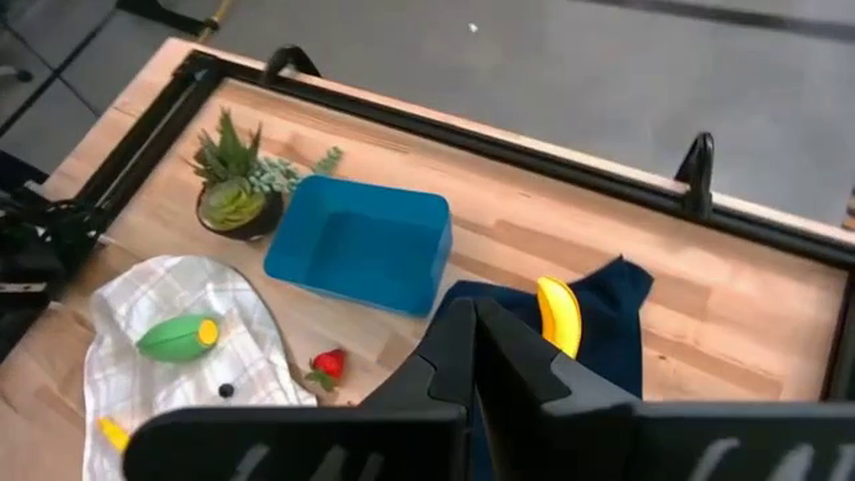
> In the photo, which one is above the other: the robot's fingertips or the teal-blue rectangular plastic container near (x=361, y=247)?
the teal-blue rectangular plastic container near (x=361, y=247)
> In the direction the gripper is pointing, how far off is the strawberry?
10.9 inches
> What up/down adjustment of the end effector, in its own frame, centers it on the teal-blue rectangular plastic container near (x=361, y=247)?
down 5.4 inches
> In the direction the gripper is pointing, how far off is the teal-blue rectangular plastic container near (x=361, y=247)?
15.5 inches
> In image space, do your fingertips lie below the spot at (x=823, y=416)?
no
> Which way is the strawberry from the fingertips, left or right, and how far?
left 4.8 inches
